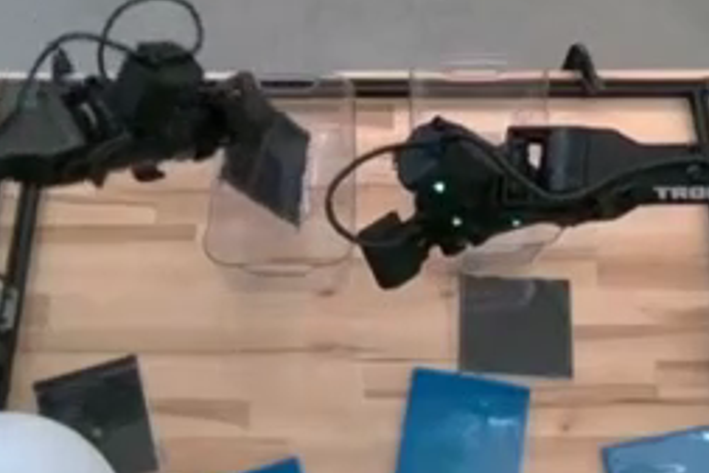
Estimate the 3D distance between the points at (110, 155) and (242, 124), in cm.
14.2
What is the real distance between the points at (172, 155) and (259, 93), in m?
0.106
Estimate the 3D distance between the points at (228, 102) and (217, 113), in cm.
2.6
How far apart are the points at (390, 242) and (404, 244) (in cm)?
1.6
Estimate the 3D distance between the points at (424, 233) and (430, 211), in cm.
2.2
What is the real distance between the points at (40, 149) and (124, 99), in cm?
8.6
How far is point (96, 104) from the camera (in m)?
0.812
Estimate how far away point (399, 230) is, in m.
0.813
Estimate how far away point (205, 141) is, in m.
0.916
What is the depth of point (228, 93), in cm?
89.0
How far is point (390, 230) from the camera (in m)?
0.808
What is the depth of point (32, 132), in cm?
77.3
